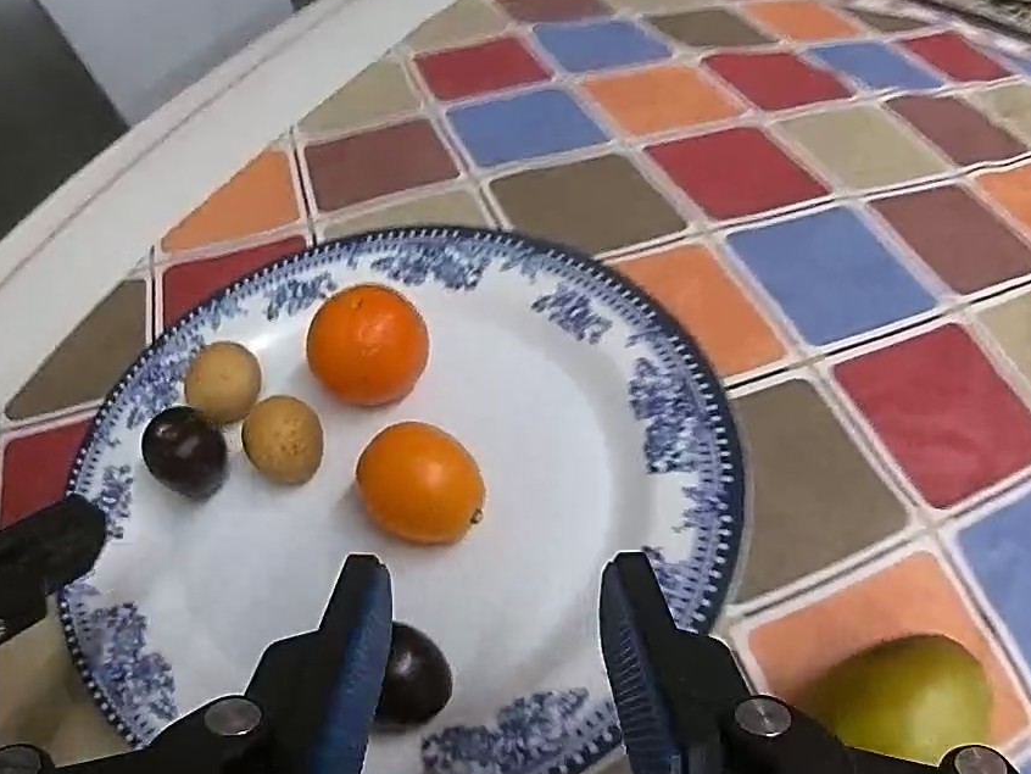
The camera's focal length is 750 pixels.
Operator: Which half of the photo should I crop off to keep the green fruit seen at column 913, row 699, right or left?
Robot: left
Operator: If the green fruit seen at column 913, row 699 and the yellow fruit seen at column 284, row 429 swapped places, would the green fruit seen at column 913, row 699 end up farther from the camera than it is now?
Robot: yes
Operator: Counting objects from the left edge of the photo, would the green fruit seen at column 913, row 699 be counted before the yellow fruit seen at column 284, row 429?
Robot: no
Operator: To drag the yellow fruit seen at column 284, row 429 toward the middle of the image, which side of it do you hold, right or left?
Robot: right
